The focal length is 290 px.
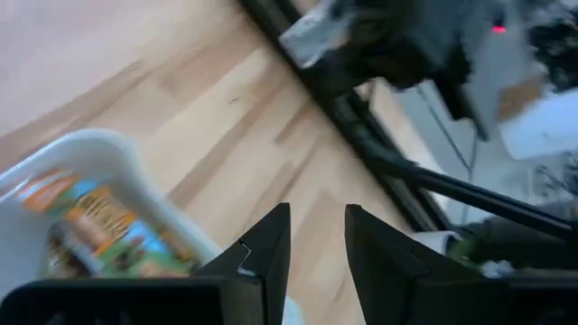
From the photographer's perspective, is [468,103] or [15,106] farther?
[468,103]

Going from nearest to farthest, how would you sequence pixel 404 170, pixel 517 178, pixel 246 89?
1. pixel 246 89
2. pixel 404 170
3. pixel 517 178

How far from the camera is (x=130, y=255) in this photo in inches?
7.18

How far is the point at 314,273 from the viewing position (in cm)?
33.1

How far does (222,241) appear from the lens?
0.888ft

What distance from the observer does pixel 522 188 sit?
379.9cm

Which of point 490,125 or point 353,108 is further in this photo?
point 490,125

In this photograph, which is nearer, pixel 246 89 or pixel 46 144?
pixel 46 144

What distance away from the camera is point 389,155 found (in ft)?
1.359

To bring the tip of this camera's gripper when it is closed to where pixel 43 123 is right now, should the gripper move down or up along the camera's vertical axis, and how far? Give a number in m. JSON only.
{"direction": "up", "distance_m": 0.049}

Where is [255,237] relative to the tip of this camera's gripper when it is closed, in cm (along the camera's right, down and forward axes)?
(-2.0, 0.0, -3.3)

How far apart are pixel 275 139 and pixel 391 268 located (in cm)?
27.8

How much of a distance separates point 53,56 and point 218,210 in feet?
0.577

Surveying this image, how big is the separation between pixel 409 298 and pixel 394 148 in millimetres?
415

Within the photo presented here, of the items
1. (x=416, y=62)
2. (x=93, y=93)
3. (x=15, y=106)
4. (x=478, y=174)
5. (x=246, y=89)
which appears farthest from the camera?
(x=478, y=174)

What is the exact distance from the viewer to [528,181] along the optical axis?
403.0cm

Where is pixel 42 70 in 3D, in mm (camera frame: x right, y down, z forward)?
(-182, -69, 212)

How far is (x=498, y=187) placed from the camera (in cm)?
321.3

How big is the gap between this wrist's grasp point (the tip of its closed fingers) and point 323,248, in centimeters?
25.2

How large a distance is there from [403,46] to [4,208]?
12.75 inches

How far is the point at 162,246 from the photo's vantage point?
201 millimetres

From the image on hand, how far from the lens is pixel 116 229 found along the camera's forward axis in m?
0.178

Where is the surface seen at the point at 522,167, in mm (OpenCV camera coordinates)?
(3179, 32, 3982)

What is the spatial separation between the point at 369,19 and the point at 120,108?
25.9cm

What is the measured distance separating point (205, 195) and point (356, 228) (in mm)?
207

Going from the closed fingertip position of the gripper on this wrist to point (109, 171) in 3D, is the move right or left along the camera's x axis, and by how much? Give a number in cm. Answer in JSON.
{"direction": "left", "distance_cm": 11.6}

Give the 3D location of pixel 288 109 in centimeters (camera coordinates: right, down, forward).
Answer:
(-0.3, -6.8, 36.0)
